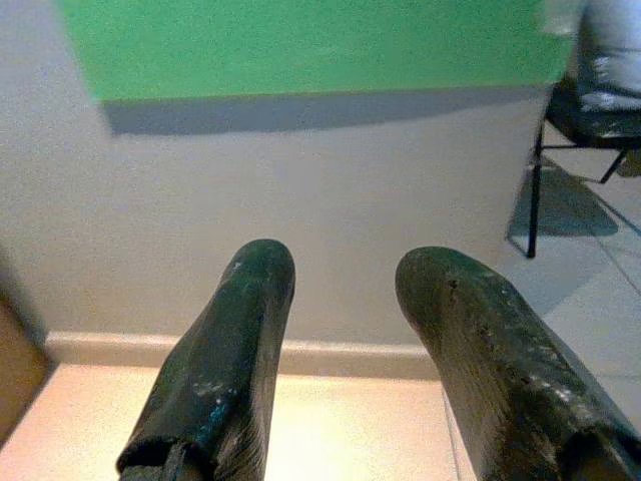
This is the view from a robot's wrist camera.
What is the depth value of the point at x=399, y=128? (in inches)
That's 20 in.
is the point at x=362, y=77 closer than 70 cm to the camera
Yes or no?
yes
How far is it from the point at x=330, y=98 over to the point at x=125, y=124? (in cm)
Straight line: 26 cm.
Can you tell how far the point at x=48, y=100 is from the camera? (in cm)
Maybe 51 cm.
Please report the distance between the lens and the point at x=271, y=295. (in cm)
Roughly 8 cm from the viewpoint.
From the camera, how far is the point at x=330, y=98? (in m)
0.49 m or so.
